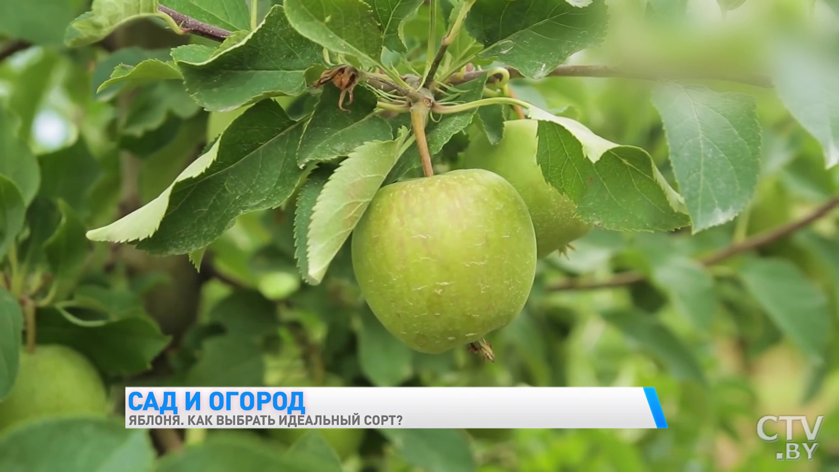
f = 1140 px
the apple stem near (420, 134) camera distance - 40.0 centimeters.
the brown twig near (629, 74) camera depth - 42.2 centimeters.
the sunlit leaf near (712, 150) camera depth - 38.6 centimeters.
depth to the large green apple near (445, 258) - 37.9 centimeters.
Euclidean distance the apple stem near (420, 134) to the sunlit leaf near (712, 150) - 10.0 centimeters.
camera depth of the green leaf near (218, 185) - 40.2 centimeters.
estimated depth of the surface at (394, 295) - 38.9 centimeters.
